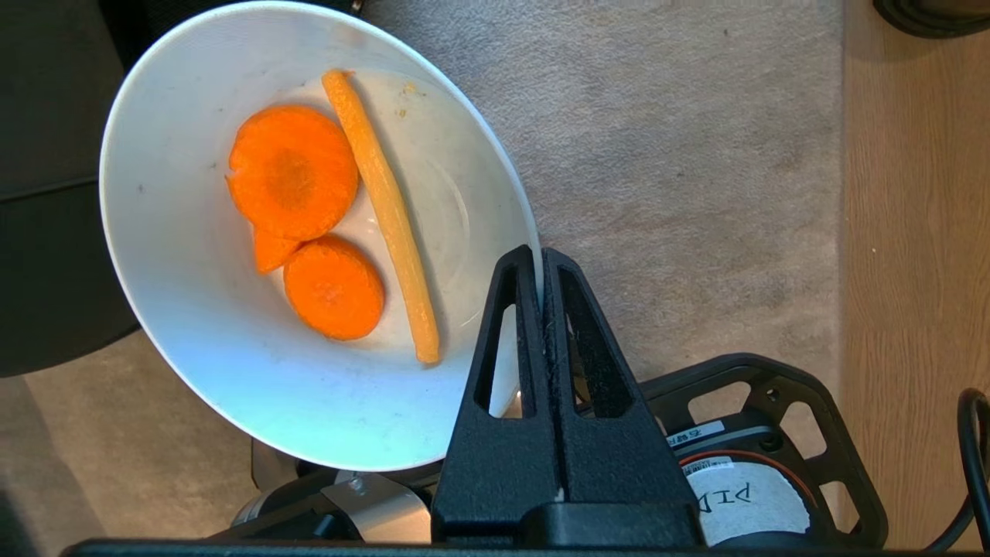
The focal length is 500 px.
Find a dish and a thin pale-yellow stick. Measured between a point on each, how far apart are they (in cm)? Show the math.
Dish: pixel (194, 309), depth ≈ 15.2 cm
Thin pale-yellow stick: pixel (383, 209), depth ≈ 15.2 cm
Difference across the image ≈ 6.6 cm
Depth difference = 15.2 − 15.2 = 0.0 cm
Straight-line distance = √(difference across the image² + depth difference²) = √(6.6² + 0.0²) = 6.6 cm
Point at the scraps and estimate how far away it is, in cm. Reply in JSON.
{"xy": [295, 173], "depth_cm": 15.1}
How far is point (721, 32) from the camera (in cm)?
65.7
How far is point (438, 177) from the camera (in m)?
0.155
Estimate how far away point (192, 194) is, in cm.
14.8
